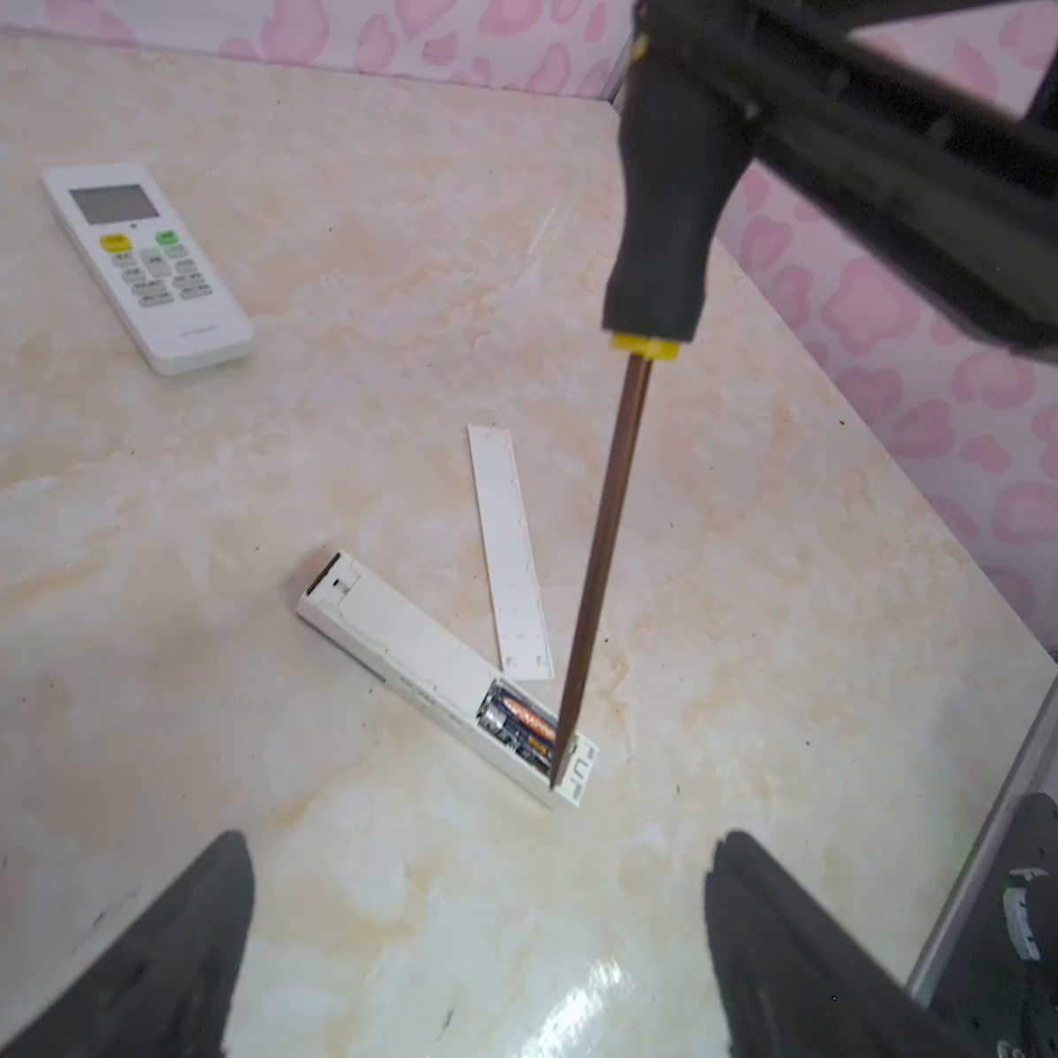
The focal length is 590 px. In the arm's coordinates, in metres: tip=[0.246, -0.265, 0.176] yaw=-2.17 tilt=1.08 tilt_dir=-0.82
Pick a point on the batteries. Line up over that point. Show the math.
Batteries: pixel (520, 725)
Going straight down, the gripper lands at: (301, 912)
Error right in the picture ≈ 0.082 m
Error up in the picture ≈ 0.067 m
Picture right, in the arm's axes = (cos(yaw), sin(yaw)) = (cos(-2.17), sin(-2.17)) = (-0.564, -0.826)
Picture up, in the arm's axes = (-sin(yaw), cos(yaw)) = (0.826, -0.564)
Move = error right × picture right + error up × picture up = 0.082 × (-0.564, -0.826) + 0.067 × (0.826, -0.564) = (0.009, -0.106) m
Target = tip + move = (0.246, -0.265) + (0.009, -0.106) = (0.255, -0.371) m
Distance to move = √(0.009² + (-0.106)²) = 0.106 m
Lined up before the move (within 0.02 m)? 0.106 ≥ 0.02, so no
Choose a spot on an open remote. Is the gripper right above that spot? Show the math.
Open remote: pixel (415, 641)
Going straight down, the gripper lands at: (301, 912)
Error right in the picture ≈ 0.032 m
Error up in the picture ≈ 0.097 m
Picture right, in the arm's axes = (cos(yaw), sin(yaw)) = (cos(-2.17), sin(-2.17)) = (-0.564, -0.826)
Picture up, in the arm's axes = (-sin(yaw), cos(yaw)) = (0.826, -0.564)
Move = error right × picture right + error up × picture up = 0.032 × (-0.564, -0.826) + 0.097 × (0.826, -0.564) = (0.062, -0.081) m
Target = tip + move = (0.246, -0.265) + (0.062, -0.081) = (0.308, -0.346) m
Distance to move = √(0.062² + (-0.081)²) = 0.102 m
Lined up (within 0.02 m)? 0.102 ≥ 0.02, so no
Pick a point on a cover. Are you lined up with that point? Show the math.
Cover: pixel (513, 549)
Going straight down, the gripper lands at: (301, 912)
Error right in the picture ≈ 0.092 m
Error up in the picture ≈ 0.166 m
Picture right, in the arm's axes = (cos(yaw), sin(yaw)) = (cos(-2.17), sin(-2.17)) = (-0.564, -0.826)
Picture up, in the arm's axes = (-sin(yaw), cos(yaw)) = (0.826, -0.564)
Move = error right × picture right + error up × picture up = 0.092 × (-0.564, -0.826) + 0.166 × (0.826, -0.564) = (0.085, -0.170) m
Target = tip + move = (0.246, -0.265) + (0.085, -0.170) = (0.331, -0.435) m
Distance to move = √(0.085² + (-0.170)²) = 0.190 m
Lined up (within 0.02 m)? 0.190 ≥ 0.02, so no
